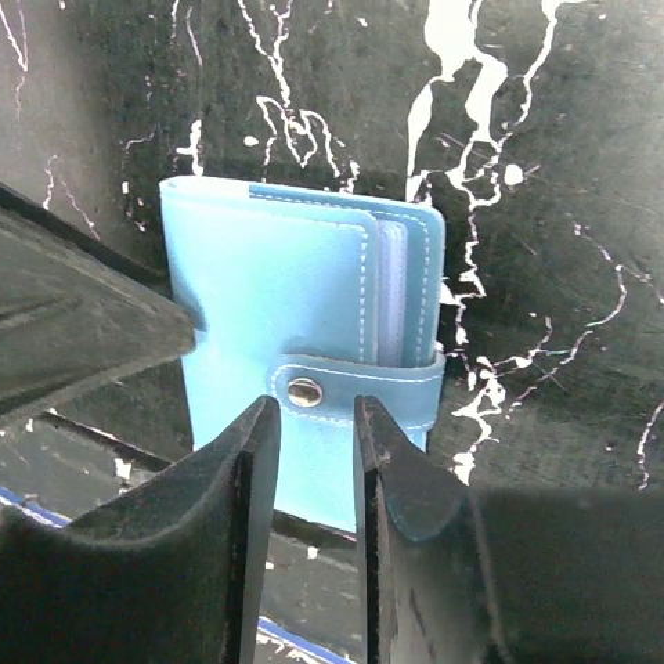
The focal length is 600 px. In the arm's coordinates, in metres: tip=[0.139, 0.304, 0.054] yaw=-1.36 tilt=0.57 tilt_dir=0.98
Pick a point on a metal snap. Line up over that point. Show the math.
Metal snap: at (305, 390)
Going straight down, the gripper lands at: (338, 377)
Offset right in the image ≈ -0.009 m
Offset up in the image ≈ -0.006 m
Image right, in the arm's axes = (cos(yaw), sin(yaw)) = (cos(-1.36), sin(-1.36)) = (0.209, -0.978)
Image up, in the arm's axes = (-sin(yaw), cos(yaw)) = (0.978, 0.209)
Move = offset right × image right + offset up × image up = -0.009 × (0.209, -0.978) + (-0.006) × (0.978, 0.209) = (-0.008, 0.008) m
Target = tip + move = (0.139, 0.304) + (-0.008, 0.008) = (0.131, 0.312) m
Distance to move = √((-0.008)² + 0.008²) = 0.011 m
Lined up before moving (within 0.02 m)? 0.011 < 0.02, so yes
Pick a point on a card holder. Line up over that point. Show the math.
Card holder: at (305, 266)
Going straight down, the gripper lands at: (338, 377)
Offset right in the image ≈ -0.011 m
Offset up in the image ≈ 0.029 m
Image right, in the arm's axes = (cos(yaw), sin(yaw)) = (cos(-1.36), sin(-1.36)) = (0.209, -0.978)
Image up, in the arm's axes = (-sin(yaw), cos(yaw)) = (0.978, 0.209)
Move = offset right × image right + offset up × image up = -0.011 × (0.209, -0.978) + 0.029 × (0.978, 0.209) = (0.026, 0.017) m
Target = tip + move = (0.139, 0.304) + (0.026, 0.017) = (0.165, 0.321) m
Distance to move = √(0.026² + 0.017²) = 0.031 m
Lined up before moving (within 0.02 m)? 0.031 ≥ 0.02, so no
